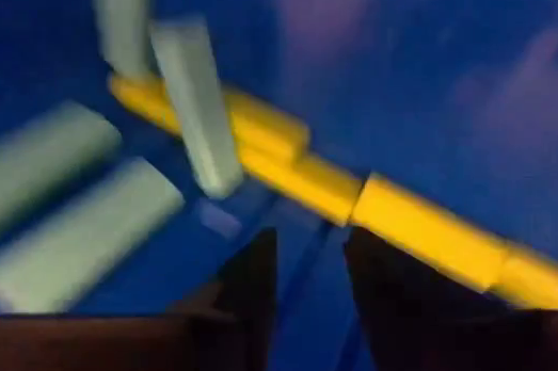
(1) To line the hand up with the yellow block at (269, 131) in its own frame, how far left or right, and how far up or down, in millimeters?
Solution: 18 millimeters left, 20 millimeters up
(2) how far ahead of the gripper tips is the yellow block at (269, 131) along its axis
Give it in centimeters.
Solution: 7.4 centimeters
